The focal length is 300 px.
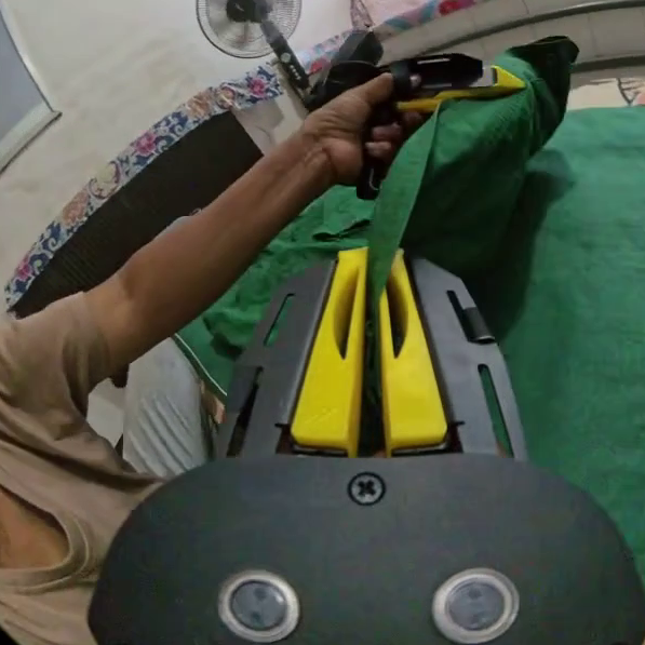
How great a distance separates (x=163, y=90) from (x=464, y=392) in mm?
1858

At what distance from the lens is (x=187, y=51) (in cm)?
117.0

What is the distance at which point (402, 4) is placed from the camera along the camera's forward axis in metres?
1.286

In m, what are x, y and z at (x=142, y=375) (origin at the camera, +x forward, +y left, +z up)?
(0.677, 0.430, -0.140)

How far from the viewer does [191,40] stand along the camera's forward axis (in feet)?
3.793

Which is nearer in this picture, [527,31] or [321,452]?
[321,452]

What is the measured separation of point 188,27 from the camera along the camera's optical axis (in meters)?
1.115

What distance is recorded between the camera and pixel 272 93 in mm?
1435

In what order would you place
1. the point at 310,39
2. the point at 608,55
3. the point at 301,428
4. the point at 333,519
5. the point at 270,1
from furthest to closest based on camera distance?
the point at 310,39 > the point at 270,1 > the point at 608,55 > the point at 301,428 > the point at 333,519

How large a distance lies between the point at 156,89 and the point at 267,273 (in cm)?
139.9

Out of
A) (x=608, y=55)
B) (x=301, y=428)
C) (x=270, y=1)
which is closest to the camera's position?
(x=301, y=428)

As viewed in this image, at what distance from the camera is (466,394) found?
0.066m

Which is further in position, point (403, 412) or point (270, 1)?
point (270, 1)

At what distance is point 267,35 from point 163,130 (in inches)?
26.54

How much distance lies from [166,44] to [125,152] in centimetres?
70.0

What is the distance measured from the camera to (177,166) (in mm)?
1271

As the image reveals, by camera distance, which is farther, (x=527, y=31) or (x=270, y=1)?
(x=270, y=1)

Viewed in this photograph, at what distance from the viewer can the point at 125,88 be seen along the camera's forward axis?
1092 mm

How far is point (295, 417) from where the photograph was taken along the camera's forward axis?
0.234ft

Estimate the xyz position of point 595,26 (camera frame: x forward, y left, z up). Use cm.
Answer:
(42.6, -97.3, 104.4)

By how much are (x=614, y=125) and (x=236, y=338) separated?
0.864 metres

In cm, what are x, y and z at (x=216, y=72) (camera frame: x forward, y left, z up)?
(128.7, 66.8, 132.4)
